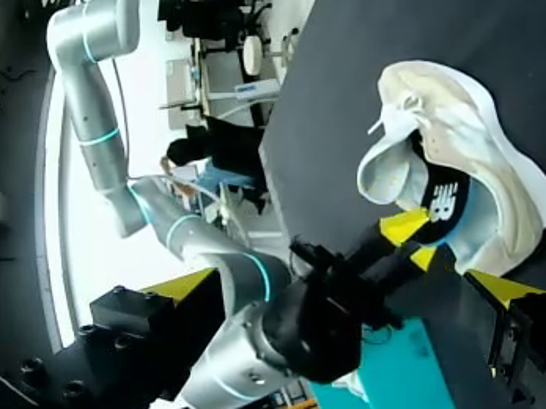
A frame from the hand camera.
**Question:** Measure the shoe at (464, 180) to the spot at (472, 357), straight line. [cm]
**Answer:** around 30.4 cm

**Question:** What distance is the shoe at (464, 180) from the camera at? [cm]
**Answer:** around 25.9 cm

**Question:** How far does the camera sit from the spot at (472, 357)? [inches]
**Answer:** around 15.2 in

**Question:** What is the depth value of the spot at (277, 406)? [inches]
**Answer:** around 93.0 in

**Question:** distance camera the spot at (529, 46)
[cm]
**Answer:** around 21.8 cm

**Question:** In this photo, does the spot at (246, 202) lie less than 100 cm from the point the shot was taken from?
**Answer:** no

